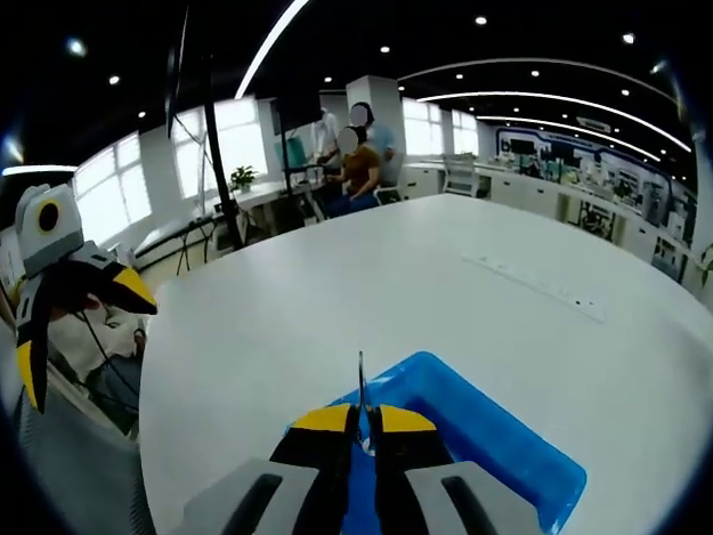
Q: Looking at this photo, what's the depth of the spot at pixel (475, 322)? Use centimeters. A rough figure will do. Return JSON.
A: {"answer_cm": 27}
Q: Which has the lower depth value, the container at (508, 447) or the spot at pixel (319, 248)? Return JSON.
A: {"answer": "container at (508, 447)"}
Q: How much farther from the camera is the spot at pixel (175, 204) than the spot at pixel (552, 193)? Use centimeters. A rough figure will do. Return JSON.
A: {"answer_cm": 152}
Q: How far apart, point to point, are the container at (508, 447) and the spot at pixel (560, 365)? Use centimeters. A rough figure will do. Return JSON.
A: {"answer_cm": 14}
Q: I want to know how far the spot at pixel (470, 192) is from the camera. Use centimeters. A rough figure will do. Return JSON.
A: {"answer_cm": 247}
